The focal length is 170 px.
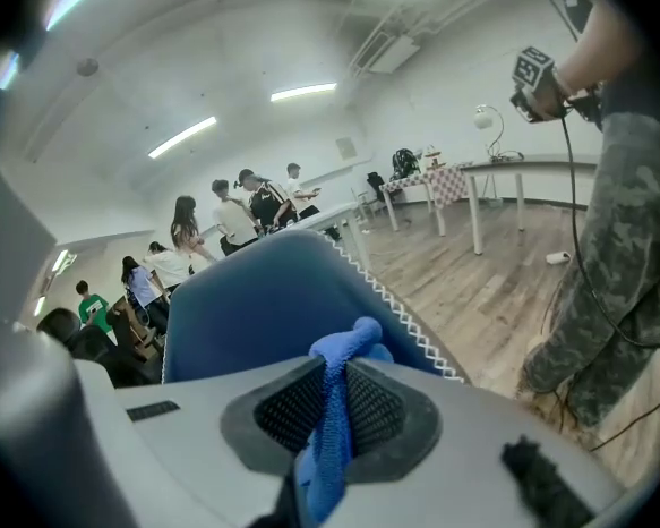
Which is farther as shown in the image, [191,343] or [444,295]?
[444,295]

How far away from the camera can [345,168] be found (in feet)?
13.352

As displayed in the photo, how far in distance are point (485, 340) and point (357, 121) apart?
17.272 ft

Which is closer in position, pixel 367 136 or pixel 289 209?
pixel 289 209

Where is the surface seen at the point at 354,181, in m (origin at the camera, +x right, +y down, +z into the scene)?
(0.636, -2.154, 4.211)

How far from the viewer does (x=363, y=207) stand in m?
4.262

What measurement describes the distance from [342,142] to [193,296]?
4.855 meters

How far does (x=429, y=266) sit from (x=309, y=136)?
13.342 ft

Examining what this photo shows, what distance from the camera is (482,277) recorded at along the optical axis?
0.979 metres

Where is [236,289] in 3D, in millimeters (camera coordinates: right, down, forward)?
(-98, 26, 164)

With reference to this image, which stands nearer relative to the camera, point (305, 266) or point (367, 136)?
point (305, 266)

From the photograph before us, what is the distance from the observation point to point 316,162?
150.49 inches

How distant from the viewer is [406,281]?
4.406ft

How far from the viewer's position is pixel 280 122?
330.1 cm

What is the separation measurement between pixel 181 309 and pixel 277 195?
5.859 ft

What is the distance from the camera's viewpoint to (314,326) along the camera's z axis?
147 mm

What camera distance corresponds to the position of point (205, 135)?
8.912 feet
